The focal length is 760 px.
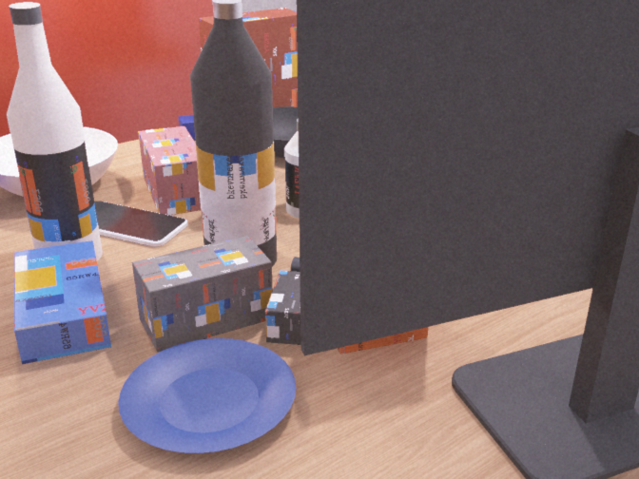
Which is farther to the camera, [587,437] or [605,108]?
[587,437]

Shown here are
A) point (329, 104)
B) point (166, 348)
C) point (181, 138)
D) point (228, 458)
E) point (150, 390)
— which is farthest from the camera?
point (181, 138)

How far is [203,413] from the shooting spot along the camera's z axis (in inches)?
27.21

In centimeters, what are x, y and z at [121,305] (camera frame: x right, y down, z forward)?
(-22.0, 7.3, 85.3)

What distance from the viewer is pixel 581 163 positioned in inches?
22.02

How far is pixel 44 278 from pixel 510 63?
21.87 inches

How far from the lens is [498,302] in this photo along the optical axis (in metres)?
0.59

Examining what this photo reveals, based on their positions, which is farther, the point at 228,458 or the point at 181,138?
the point at 181,138

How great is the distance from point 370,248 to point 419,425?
0.759ft

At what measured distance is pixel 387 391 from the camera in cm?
72.3

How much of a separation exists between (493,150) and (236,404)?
1.121 feet

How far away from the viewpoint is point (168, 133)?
1.11 m

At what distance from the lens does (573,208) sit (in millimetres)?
578

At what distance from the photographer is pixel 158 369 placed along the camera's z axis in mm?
736

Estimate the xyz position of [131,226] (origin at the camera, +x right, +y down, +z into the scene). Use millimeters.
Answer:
(-244, -17, 1001)

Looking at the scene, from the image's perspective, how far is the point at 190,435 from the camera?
66.0cm

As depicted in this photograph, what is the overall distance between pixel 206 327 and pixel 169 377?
3.03 inches
